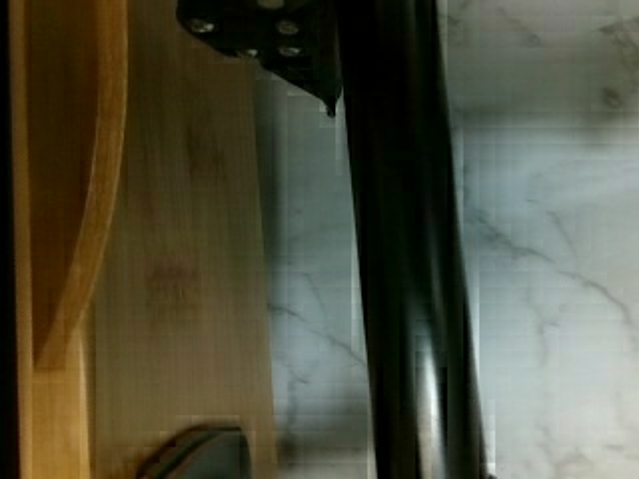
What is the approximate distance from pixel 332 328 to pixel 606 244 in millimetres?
95

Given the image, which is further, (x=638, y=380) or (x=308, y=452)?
(x=308, y=452)

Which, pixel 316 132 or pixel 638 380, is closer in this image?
pixel 638 380

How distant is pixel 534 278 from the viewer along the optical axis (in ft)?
0.649

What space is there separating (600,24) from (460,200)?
7.5 cm

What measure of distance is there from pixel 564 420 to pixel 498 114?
0.336ft

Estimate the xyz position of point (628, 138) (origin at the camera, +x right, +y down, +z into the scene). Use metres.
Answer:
(0.101, -0.033, 0.194)

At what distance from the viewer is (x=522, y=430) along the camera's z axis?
195 mm

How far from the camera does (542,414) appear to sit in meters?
0.194

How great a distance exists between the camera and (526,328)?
197mm

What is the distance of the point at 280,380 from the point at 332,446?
28 mm

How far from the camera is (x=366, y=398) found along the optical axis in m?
0.207

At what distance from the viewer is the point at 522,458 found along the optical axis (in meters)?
0.194

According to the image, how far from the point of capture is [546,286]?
197mm

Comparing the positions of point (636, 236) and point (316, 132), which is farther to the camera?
point (316, 132)

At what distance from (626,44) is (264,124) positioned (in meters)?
0.126

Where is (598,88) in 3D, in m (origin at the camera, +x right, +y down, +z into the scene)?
(0.092, -0.050, 0.198)

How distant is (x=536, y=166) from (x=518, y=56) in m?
0.038

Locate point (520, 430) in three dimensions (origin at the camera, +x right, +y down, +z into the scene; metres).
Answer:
(0.064, 0.061, 0.195)

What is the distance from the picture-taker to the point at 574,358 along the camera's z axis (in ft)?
0.633

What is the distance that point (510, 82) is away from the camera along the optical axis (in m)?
0.205
